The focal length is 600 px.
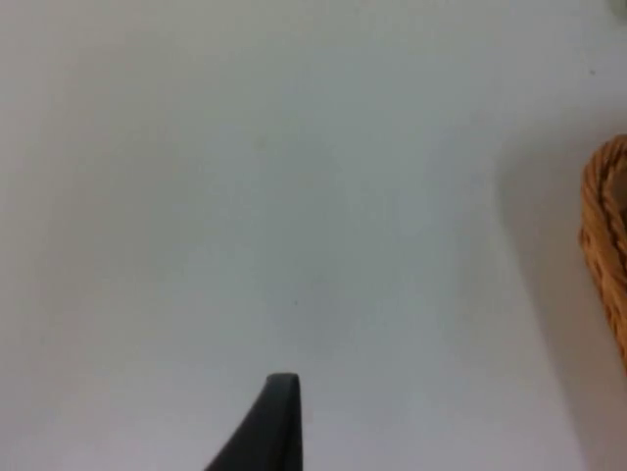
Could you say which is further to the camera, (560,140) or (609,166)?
(560,140)

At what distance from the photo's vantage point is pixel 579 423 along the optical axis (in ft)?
1.117

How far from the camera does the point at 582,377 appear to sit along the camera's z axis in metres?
0.347

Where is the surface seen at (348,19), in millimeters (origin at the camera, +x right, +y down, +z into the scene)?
(21, -152, 404)

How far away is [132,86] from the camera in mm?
384

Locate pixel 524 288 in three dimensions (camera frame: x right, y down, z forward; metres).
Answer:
(0.123, 0.025, 0.359)

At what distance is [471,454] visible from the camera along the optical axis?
1.097 feet

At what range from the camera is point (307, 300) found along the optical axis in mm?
352

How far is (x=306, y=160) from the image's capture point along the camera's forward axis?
1.231 feet

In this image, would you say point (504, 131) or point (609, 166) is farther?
point (504, 131)

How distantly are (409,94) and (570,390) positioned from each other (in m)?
0.204

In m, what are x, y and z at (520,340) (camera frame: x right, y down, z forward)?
(0.118, 0.055, 0.351)

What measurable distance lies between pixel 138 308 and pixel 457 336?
0.607 ft

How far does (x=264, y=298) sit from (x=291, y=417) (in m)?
0.215

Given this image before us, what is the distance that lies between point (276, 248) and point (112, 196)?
0.343 feet

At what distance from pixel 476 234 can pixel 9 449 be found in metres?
0.291

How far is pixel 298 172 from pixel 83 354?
16.4 centimetres

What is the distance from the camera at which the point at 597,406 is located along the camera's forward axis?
1.126 feet

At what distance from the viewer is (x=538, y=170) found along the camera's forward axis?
14.91 inches

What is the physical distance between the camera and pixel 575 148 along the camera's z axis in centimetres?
38.3
